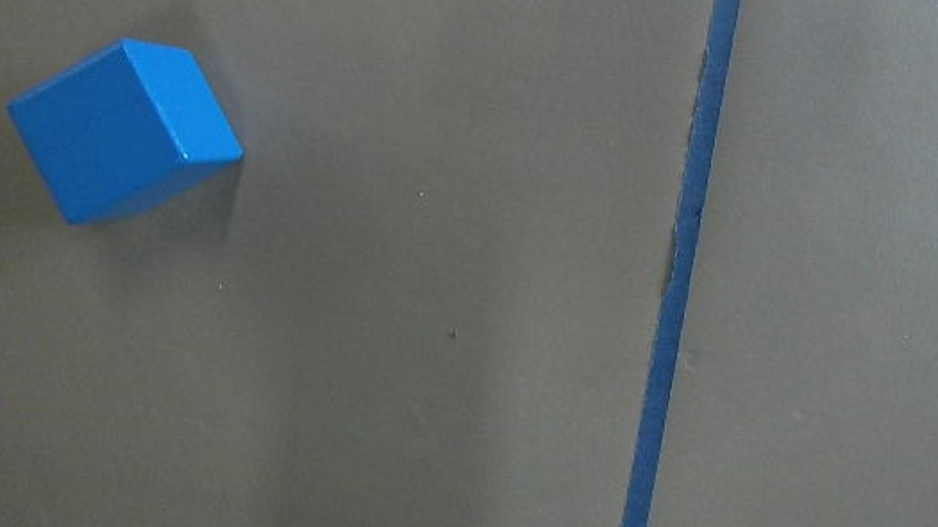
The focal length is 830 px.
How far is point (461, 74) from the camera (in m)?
0.33
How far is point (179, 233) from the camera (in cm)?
33.7
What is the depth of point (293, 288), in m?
0.34
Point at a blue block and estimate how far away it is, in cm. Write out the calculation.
Location: (127, 127)
Endpoints: (87, 59), (163, 201)
Apparent size = sqrt((163 - 87)**2 + (201 - 59)**2) = 161 px
Real size ~ 5.8 cm
Depth = focal length * real size / apparent size = 830 * 5.8 / 161 = 29.9 cm
